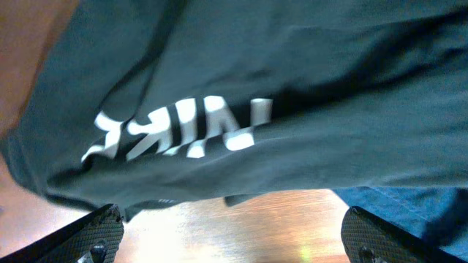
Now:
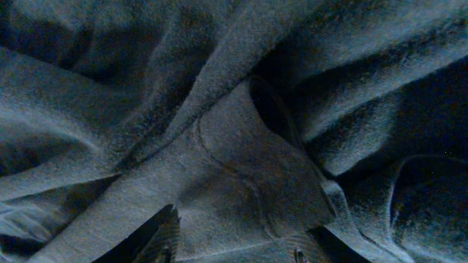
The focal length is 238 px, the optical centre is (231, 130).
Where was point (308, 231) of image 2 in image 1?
on the gripper
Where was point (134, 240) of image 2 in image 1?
on the gripper
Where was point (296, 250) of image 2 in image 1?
on the gripper
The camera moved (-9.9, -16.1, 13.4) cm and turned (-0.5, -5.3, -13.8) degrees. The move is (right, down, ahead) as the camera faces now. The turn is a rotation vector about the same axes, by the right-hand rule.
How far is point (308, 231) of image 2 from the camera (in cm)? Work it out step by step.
In image 1: it moves with the camera, so can't triangulate
Depth ≈ 7.2 cm
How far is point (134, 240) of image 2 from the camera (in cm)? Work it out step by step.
In image 1: it moves with the camera, so can't triangulate
Depth ≈ 6.4 cm
